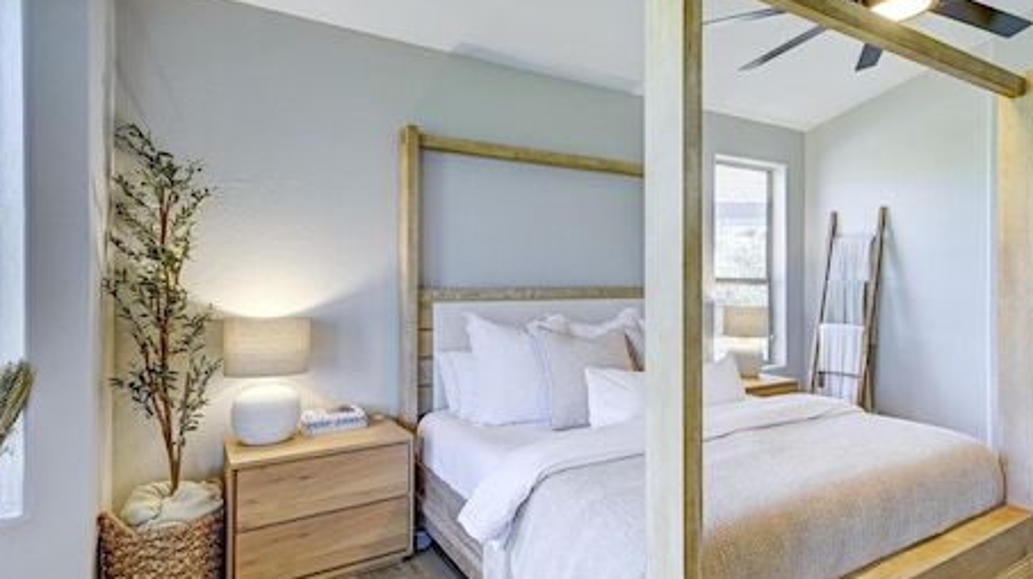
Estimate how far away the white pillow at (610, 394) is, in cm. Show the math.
Edge pixels: (607, 368), (607, 426)
Real size ≈ 26.6 cm
Apparent size = 426 - 368 = 58 px
Focal length ≈ 590 px
Depth = focal length · real size / apparent size = 590 · 26.6 / 58 = 270.6 cm
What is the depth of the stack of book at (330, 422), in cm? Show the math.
Edge pixels: (300, 424), (368, 415)
Real size ≈ 32.3 cm
Apparent size = √((368 - 300)² + (424 - 415)²) = 69 px
Depth = focal length · real size / apparent size = 590 · 32.3 / 69 = 276.2 cm
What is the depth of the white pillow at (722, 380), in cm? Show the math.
Edge pixels: (718, 358), (728, 402)
Real size ≈ 23.3 cm
Apparent size = √((728 - 718)² + (402 - 358)²) = 45 px
Depth = focal length · real size / apparent size = 590 · 23.3 / 45 = 305.5 cm
